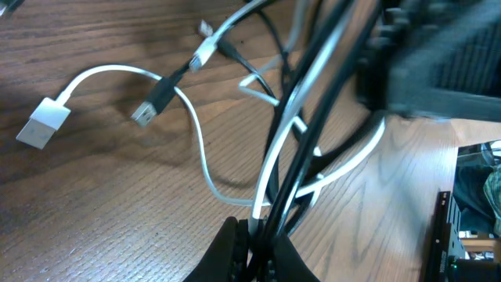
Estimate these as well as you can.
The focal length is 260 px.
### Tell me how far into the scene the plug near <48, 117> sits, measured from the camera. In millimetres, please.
Approximately 140 mm.

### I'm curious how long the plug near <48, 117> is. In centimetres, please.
Maybe 2.6 cm.

